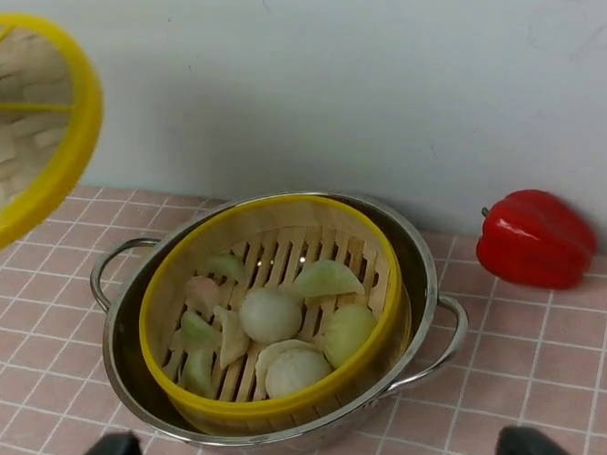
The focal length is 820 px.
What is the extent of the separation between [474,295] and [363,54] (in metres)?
0.227

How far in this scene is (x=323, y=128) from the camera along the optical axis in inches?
30.40

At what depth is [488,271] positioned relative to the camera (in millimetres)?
718

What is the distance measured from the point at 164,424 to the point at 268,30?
34.6 cm

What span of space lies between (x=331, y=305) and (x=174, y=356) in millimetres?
138

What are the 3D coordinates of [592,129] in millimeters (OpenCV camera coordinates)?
(225, -76, 656)

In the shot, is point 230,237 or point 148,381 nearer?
point 148,381

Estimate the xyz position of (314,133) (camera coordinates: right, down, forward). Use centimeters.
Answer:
(1.1, -8.9, 78.1)

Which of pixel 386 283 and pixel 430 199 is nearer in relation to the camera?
pixel 386 283

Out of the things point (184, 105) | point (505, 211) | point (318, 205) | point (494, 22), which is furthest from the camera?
point (184, 105)

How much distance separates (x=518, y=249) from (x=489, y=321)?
6.5 cm

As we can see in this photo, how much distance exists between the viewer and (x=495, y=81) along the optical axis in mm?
663

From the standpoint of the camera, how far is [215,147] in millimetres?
852

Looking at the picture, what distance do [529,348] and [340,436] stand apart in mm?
170

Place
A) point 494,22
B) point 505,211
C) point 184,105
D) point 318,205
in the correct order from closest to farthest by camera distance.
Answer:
point 494,22
point 505,211
point 318,205
point 184,105

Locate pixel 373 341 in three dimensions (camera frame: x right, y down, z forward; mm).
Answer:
(52, 84, 603)

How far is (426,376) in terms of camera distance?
601 mm

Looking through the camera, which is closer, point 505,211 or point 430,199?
point 505,211

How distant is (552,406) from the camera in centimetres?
62.1

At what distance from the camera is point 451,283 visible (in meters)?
0.737

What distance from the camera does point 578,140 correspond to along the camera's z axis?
26.31 inches

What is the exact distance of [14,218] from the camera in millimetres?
550

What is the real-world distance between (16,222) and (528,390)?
0.398 metres
